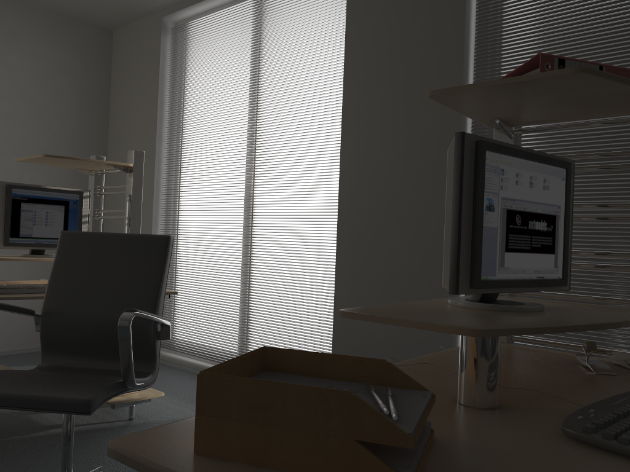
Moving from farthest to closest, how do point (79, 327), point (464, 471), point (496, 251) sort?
point (79, 327)
point (496, 251)
point (464, 471)

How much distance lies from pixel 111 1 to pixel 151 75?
0.66 m

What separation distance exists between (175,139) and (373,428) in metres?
4.26

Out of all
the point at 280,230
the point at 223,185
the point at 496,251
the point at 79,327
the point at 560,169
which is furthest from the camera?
the point at 223,185

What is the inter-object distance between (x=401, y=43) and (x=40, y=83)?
3.28 meters

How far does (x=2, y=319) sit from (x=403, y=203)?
3.52m

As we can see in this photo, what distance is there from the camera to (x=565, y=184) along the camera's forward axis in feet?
4.96

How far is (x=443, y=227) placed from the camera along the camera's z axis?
292cm

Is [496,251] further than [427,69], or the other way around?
[427,69]

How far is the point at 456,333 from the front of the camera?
1.04 m

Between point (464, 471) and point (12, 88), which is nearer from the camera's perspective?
point (464, 471)

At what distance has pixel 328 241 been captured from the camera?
366cm

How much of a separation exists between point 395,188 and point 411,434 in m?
2.52

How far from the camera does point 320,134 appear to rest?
3.62 metres

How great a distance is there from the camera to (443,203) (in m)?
2.93

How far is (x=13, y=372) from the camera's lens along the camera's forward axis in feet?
6.26

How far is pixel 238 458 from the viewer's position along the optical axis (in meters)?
0.75

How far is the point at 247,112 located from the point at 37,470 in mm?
2802

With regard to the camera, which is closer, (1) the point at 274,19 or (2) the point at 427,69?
(2) the point at 427,69

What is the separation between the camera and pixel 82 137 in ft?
16.4

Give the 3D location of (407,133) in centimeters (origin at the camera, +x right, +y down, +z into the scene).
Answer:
(52, -58, 309)

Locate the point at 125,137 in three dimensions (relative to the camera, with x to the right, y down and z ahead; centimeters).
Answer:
(-173, -90, 500)

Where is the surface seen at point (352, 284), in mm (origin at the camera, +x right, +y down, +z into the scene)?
(225, 295, 3293)
